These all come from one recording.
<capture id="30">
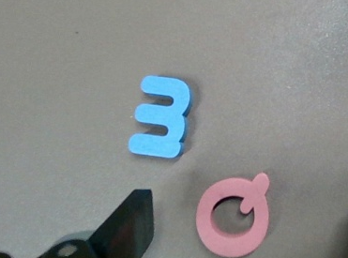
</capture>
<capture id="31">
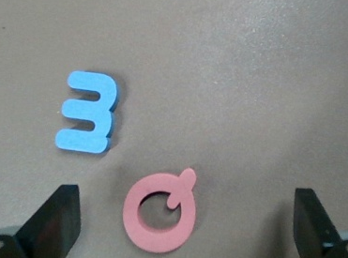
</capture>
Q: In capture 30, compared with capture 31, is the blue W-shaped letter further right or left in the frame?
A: Right
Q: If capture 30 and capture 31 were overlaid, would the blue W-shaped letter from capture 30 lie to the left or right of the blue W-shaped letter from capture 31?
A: Right
